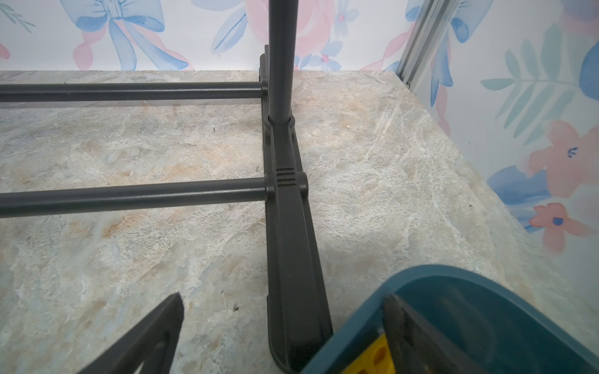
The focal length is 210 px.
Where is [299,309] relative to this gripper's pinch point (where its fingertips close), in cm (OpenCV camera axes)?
(0.7, 1.1, 1.8)

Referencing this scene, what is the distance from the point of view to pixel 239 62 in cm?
38.7

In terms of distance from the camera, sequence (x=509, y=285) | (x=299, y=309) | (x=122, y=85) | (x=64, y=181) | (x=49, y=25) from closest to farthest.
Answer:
1. (x=299, y=309)
2. (x=509, y=285)
3. (x=64, y=181)
4. (x=122, y=85)
5. (x=49, y=25)

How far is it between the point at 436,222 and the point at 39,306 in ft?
1.08

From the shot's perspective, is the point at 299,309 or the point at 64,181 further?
the point at 64,181

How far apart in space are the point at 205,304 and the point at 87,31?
449 millimetres

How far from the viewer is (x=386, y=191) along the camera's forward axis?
222 mm

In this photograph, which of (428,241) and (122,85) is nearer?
(428,241)

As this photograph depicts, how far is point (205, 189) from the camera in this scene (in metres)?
0.17

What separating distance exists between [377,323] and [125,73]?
1.503 feet

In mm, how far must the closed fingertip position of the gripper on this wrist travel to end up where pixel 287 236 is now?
50

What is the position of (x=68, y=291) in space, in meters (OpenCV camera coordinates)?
(-0.160, 0.071, 0.154)

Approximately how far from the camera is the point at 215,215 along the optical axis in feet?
0.65

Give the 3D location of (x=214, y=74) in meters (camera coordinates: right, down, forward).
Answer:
(-0.122, -0.177, 0.353)

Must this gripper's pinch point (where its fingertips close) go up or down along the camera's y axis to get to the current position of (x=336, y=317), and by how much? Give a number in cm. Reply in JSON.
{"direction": "down", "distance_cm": 3.6}

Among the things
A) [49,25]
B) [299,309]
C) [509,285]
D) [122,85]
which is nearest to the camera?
[299,309]

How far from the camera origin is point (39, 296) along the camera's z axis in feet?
0.49

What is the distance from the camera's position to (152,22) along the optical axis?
338 mm

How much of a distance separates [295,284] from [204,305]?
0.08 meters

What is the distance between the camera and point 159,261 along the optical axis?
0.555 ft

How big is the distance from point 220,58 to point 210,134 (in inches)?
7.70

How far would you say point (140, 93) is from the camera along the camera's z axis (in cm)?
26.1

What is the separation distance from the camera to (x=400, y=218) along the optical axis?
0.20m

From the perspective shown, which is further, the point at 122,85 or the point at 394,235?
the point at 122,85

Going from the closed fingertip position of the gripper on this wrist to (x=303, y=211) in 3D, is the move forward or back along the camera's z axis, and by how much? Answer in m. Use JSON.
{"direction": "forward", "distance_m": 0.060}

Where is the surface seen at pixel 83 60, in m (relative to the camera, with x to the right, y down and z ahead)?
(-0.351, -0.205, 0.362)

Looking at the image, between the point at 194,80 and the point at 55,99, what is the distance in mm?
169
